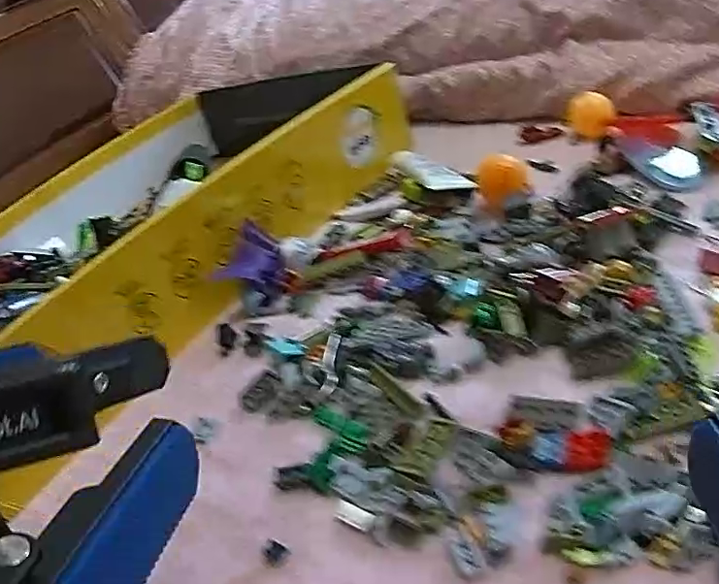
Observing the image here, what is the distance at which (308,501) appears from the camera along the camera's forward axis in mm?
250

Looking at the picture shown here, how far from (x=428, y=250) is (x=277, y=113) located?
14.03 inches

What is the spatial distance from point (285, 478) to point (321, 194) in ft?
0.930

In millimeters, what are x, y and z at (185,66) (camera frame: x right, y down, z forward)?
(-272, -333, 832)

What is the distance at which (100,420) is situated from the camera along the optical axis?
0.351 metres

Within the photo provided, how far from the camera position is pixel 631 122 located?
42.2cm

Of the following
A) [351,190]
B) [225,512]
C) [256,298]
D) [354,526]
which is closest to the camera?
[354,526]

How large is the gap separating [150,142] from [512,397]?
1.939ft

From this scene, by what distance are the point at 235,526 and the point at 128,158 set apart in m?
0.541

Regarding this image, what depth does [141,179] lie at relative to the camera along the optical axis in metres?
0.684

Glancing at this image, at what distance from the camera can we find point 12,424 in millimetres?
119

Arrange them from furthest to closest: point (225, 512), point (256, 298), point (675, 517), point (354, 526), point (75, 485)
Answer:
point (256, 298), point (75, 485), point (225, 512), point (354, 526), point (675, 517)

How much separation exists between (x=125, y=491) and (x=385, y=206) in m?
0.404

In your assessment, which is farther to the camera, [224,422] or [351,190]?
[351,190]

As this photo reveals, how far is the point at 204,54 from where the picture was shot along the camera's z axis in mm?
822

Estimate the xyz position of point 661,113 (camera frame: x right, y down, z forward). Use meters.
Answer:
(0.256, -0.152, 0.446)

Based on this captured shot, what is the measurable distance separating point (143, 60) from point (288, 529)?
2.811 ft

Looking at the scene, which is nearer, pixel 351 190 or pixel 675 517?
pixel 675 517

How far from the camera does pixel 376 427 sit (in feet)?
0.878

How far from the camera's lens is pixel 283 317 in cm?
38.2

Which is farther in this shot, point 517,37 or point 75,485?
point 517,37

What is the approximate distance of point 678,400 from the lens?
21.3 centimetres

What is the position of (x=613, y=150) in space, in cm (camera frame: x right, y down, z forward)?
(19.4, -10.8, 42.0)
